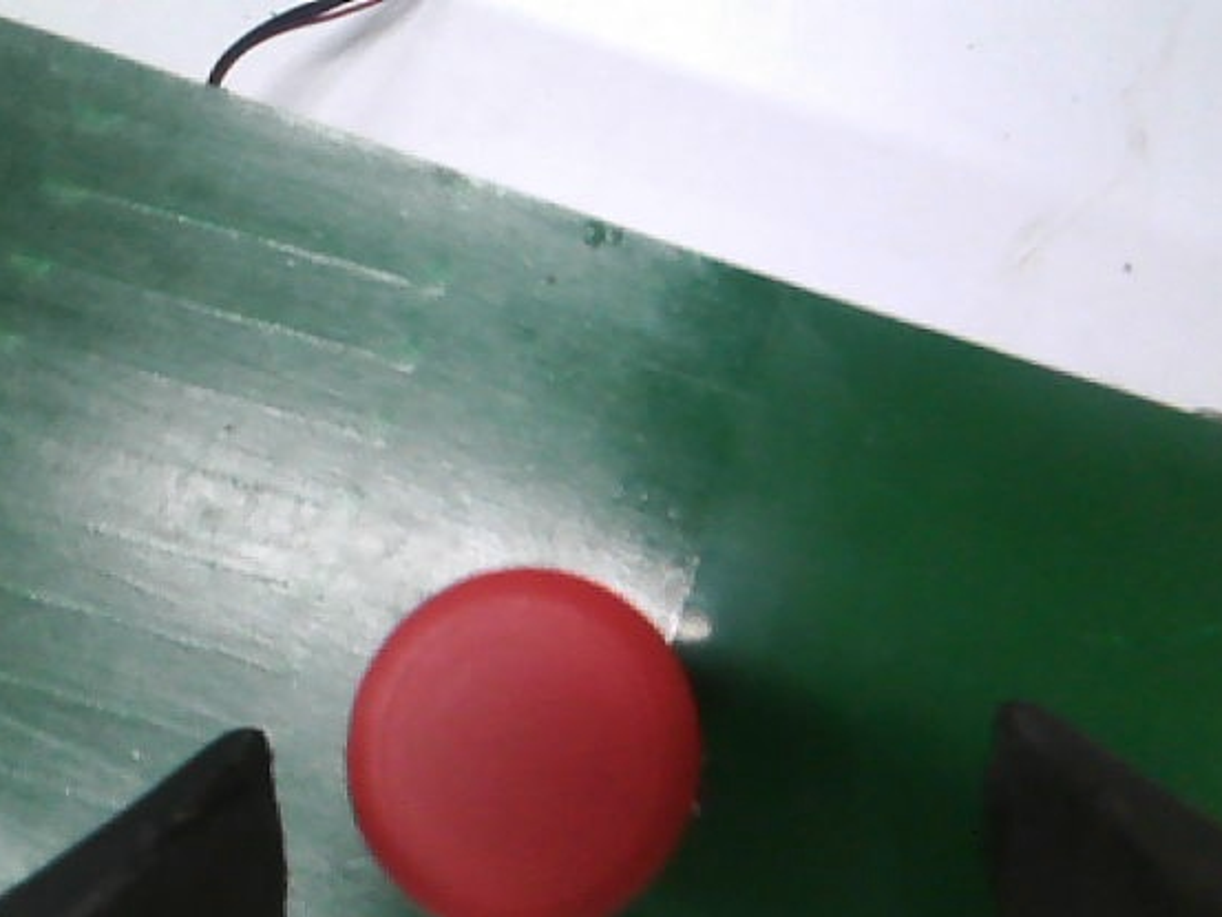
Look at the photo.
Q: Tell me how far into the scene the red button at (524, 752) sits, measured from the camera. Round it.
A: ~11 cm
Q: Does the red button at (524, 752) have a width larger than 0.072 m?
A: no
